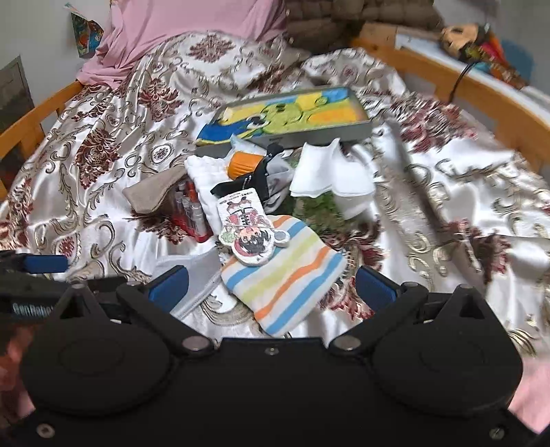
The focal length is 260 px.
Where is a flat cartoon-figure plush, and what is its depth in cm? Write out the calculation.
Location: (248, 234)
Endpoints: (224, 245), (265, 213)
Apparent size = sqrt((265 - 224)^2 + (245 - 213)^2) = 52 px
Physical size: about 6.0 cm
Distance = focal length * physical size / apparent size = 260 * 6.0 / 52 = 30.0 cm
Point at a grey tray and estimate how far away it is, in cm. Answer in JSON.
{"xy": [319, 137], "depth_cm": 50.7}
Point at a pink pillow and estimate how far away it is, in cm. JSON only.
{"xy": [171, 31], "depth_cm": 98.8}
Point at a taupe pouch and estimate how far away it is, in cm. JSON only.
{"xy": [154, 196], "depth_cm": 33.0}
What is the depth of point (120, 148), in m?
0.55
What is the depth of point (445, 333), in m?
0.05
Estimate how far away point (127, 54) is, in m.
0.87
